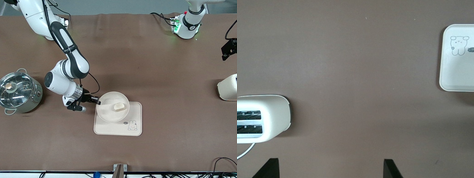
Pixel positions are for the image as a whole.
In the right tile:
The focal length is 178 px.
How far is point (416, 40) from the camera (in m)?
0.602
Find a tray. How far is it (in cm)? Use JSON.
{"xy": [465, 60], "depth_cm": 59.3}
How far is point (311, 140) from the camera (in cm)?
67.1
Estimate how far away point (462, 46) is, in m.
0.588
